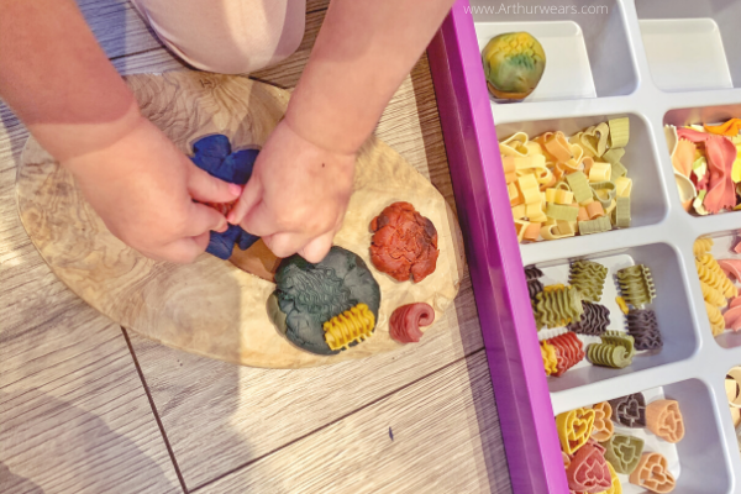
Q1. Camera distance of the green pasta located at (557, 308)? Answer in a sentence.
A1. In this image, the depth of the green pasta located at (557, 308) is roughly 45.5cm.

Q2. Width of the green pasta located at (557, 308) please. Answer in a sentence.
A2. The green pasta located at (557, 308) has a width of 2.6cm.

Q3. Roughly how long would you say the yellow corn-shaped pasta located at (350, 327) is? Answer in a sentence.
A3. The real-world length of the yellow corn-shaped pasta located at (350, 327) comes to approximately 3.2cm.

Q4. 0.8cm: is the yellow corn-shaped pasta located at (350, 327) wider than that?
A4. yes

Q5. The green pasta located at (557, 308) is how far from the yellow corn-shaped pasta located at (350, 327)? Answer in a sentence.
A5. The Euclidean distance from the yellow corn-shaped pasta located at (350, 327) to the green pasta located at (557, 308) measures 15.9cm.

Q6. Say the depth of the yellow corn-shaped pasta located at (350, 327). Answer in a sentence.
A6. The distance between the lens and the yellow corn-shaped pasta located at (350, 327) is 39.0cm.

